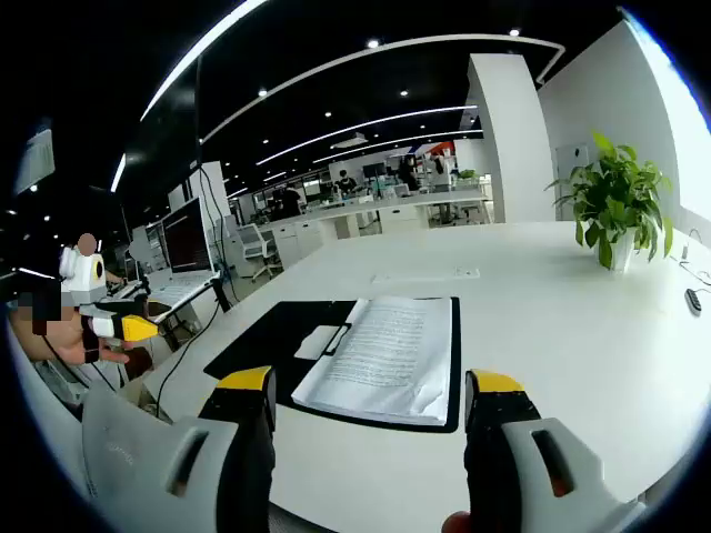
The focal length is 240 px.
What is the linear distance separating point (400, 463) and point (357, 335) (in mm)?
250

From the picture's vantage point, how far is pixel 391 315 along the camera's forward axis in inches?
17.89

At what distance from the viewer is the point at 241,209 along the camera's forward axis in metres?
5.072

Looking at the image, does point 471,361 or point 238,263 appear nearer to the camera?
point 471,361

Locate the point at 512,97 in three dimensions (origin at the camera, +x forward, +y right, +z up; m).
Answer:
(1.737, 1.720, 2.035)

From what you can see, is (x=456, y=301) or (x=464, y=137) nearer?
(x=456, y=301)

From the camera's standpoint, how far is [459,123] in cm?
527.8

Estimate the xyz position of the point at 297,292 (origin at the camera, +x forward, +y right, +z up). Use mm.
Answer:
(708, -211, -65)

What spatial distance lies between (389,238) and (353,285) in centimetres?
51.2

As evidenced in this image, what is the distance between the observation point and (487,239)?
824 millimetres

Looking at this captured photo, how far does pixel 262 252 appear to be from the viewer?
307.9 cm

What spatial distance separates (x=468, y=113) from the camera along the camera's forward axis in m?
4.904

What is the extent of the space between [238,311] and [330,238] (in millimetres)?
2411

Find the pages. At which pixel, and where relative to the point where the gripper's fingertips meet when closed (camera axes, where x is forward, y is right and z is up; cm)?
[383,360], offset (21.6, 2.5, -7.4)

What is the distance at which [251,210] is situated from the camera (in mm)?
5132

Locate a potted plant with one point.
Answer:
[613, 204]

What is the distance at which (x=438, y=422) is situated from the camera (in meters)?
0.222

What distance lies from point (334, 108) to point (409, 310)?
183.78 inches

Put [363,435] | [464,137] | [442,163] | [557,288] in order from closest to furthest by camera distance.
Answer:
1. [363,435]
2. [557,288]
3. [442,163]
4. [464,137]
